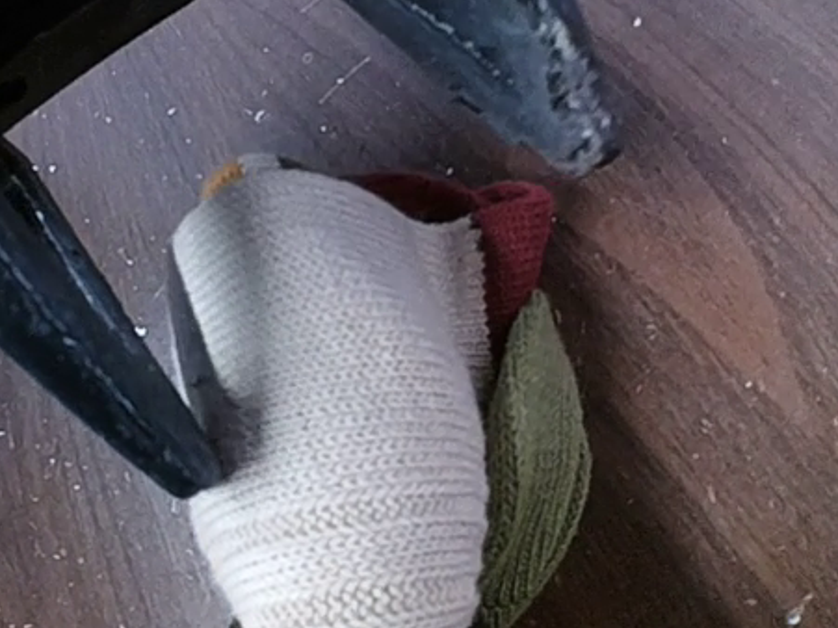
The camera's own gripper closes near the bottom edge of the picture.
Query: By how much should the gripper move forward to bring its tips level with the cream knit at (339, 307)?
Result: 0.006 m
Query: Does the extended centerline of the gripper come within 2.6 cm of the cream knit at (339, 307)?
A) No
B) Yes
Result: A)
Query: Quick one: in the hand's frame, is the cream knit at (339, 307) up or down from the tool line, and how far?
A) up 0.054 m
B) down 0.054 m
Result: A)
